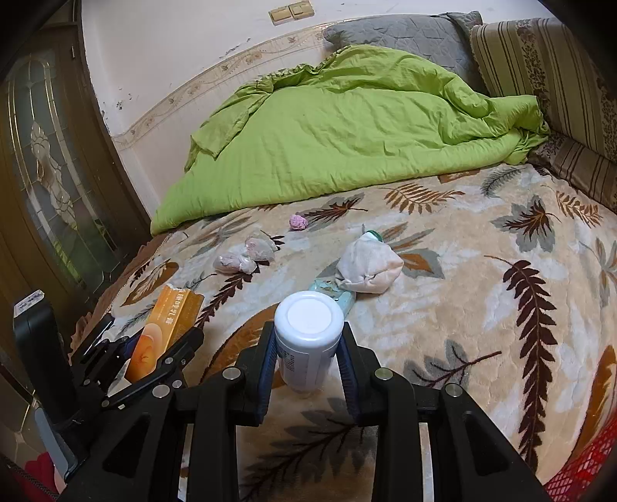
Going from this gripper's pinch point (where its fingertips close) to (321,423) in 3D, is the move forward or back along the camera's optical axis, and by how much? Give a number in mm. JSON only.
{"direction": "forward", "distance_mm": 21}

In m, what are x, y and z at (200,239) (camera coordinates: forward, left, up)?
(0.531, 0.250, 0.066)

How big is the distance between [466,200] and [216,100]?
0.980 metres

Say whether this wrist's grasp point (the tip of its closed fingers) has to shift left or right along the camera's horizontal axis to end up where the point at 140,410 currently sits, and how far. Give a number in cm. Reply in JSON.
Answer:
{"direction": "left", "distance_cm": 5.3}

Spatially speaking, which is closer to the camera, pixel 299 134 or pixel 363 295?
pixel 363 295

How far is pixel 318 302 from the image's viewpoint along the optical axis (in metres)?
0.110

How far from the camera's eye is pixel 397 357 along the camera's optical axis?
0.175 m

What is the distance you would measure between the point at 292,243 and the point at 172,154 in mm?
951

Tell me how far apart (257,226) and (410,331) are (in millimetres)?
352

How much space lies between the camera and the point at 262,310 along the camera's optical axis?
282 millimetres

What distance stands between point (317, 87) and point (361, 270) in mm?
762

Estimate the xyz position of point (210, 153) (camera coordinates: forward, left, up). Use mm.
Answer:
(611, 280, 341)

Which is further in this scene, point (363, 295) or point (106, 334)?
point (106, 334)

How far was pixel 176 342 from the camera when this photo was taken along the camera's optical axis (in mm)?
161

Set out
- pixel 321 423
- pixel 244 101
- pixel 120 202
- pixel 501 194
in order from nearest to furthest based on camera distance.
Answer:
pixel 321 423, pixel 501 194, pixel 244 101, pixel 120 202

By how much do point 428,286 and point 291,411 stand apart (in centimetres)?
18.1

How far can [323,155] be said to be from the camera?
1.754ft

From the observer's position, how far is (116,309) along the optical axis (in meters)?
0.405

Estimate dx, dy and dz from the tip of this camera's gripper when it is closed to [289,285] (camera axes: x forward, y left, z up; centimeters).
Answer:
(18.0, 2.1, 1.3)

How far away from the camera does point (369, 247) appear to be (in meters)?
0.225

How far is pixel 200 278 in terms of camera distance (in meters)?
0.378

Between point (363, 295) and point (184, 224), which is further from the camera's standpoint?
point (184, 224)

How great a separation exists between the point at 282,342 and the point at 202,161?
701 millimetres

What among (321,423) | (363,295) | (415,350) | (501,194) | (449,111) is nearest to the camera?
(321,423)

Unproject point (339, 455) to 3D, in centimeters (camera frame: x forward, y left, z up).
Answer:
(12.7, -2.5, -13.2)

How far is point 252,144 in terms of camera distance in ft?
1.882

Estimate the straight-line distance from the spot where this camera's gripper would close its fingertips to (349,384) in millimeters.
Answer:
53
